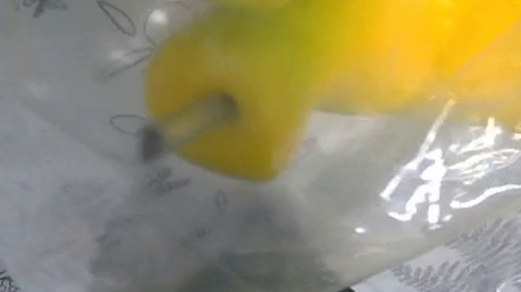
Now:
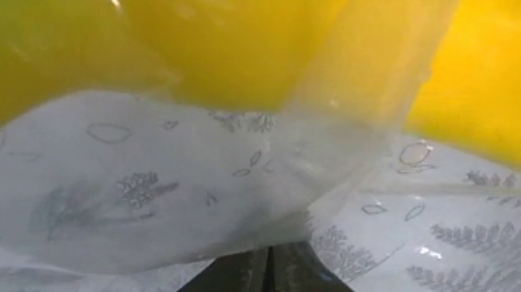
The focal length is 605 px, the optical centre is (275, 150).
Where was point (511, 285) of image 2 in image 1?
[476, 279]
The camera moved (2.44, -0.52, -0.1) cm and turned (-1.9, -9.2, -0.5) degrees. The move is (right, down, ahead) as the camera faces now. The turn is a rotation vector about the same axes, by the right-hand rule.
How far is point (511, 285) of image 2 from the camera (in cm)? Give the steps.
Match in image 1: (476, 279)
Lens distortion: small
With the camera's turn undone = (476, 279) rotated by (1.9, 9.2, 0.5) degrees = (588, 269)
Parallax in x = 588 - 511 = 77 px
Pixels from centre = 588 - 275 = 313 px
Depth = (focal length · move right - pixels from centre · move ahead) / parallax = (605 · 2.44 - 313 · (-0.1)) / 77 = (1476.2 - (-31.3)) / 77 = 1507.5 / 77 = 19.6 cm
